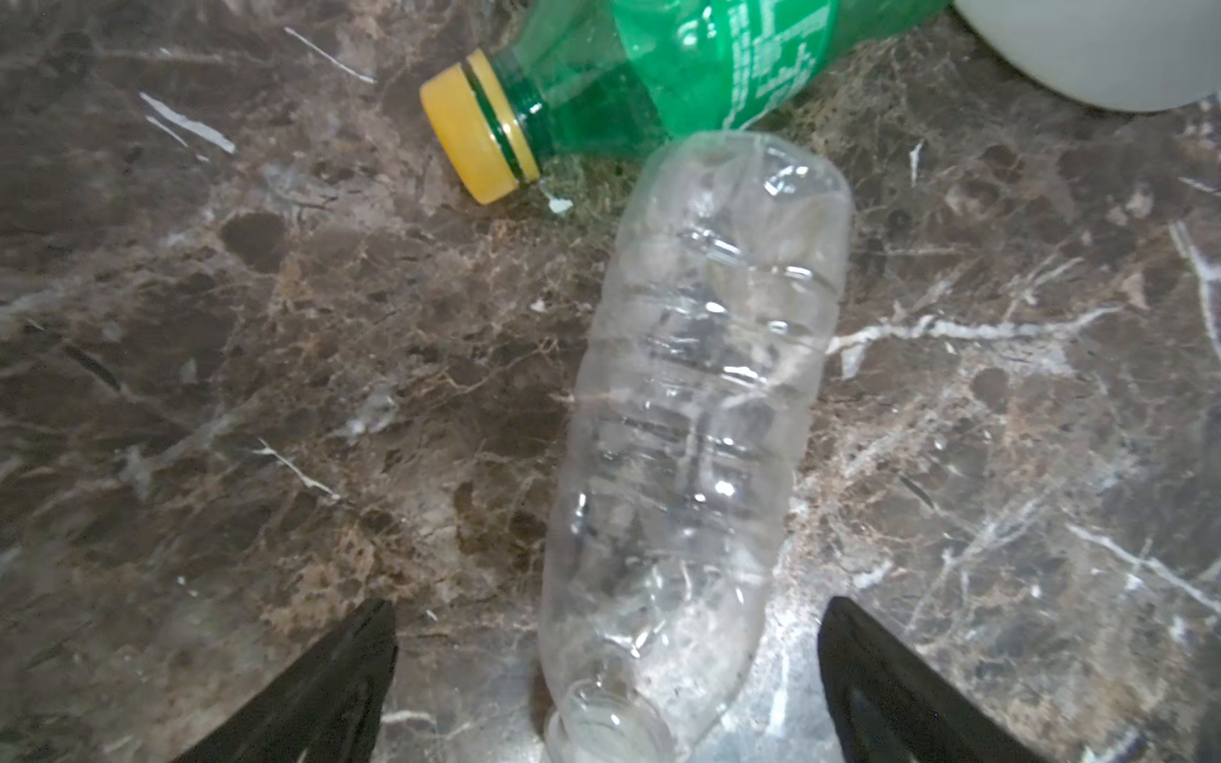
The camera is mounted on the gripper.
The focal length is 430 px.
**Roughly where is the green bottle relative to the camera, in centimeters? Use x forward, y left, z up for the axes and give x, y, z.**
(10.1, -0.3, 6.8)

